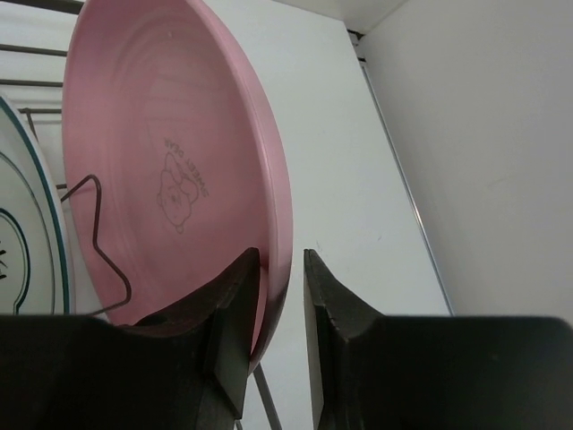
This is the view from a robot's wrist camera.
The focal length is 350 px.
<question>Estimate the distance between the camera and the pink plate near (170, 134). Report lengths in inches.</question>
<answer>From the lens, the pink plate near (170, 134) is about 7.1 inches away.</answer>
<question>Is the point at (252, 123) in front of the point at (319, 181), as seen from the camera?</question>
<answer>Yes</answer>
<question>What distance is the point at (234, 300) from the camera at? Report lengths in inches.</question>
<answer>The distance between the lens and the point at (234, 300) is 3.5 inches.</answer>
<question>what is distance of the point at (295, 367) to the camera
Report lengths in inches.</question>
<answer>The depth of the point at (295, 367) is 14.2 inches.</answer>
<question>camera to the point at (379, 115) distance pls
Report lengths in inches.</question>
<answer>Along the camera's viewing axis, the point at (379, 115) is 25.6 inches out.</answer>
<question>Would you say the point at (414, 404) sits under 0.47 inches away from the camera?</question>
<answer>No</answer>
